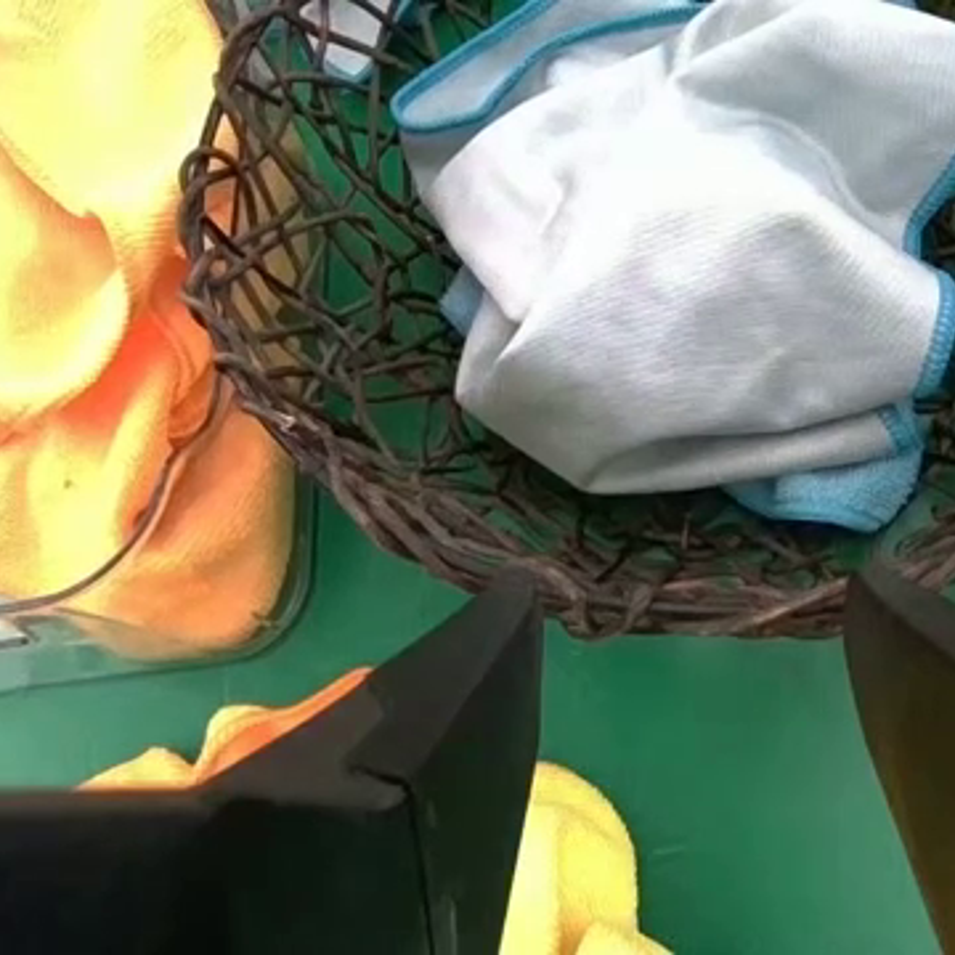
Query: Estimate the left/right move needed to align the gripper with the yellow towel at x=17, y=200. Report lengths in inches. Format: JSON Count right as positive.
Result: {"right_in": -7.6}
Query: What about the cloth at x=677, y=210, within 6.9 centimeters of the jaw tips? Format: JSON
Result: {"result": false}
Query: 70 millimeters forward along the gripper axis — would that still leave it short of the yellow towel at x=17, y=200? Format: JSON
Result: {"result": true}
